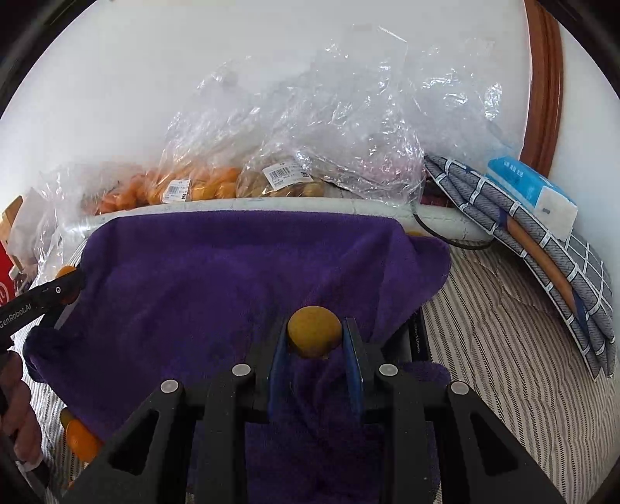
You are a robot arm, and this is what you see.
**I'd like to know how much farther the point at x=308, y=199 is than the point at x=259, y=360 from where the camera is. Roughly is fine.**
152 millimetres.

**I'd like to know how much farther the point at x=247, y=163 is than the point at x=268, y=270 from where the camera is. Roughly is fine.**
101 millimetres.

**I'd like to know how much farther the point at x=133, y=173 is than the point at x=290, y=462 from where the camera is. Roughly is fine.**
232 millimetres.

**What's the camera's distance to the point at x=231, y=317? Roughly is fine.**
161 millimetres.

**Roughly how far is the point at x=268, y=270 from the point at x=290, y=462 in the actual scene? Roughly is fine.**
141 millimetres.

